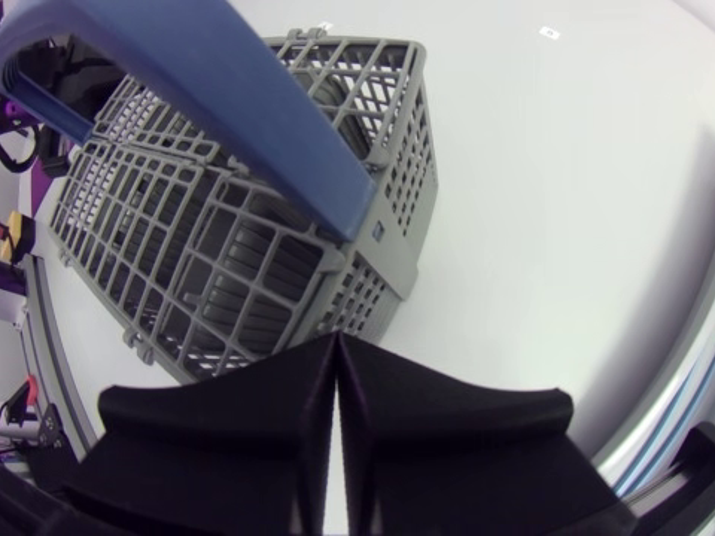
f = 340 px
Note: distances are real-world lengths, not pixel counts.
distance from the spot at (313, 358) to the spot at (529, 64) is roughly 283 mm
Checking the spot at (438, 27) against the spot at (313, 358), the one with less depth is the spot at (313, 358).
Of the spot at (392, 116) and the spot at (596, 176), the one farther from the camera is the spot at (596, 176).
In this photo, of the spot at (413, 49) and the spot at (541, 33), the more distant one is the spot at (541, 33).
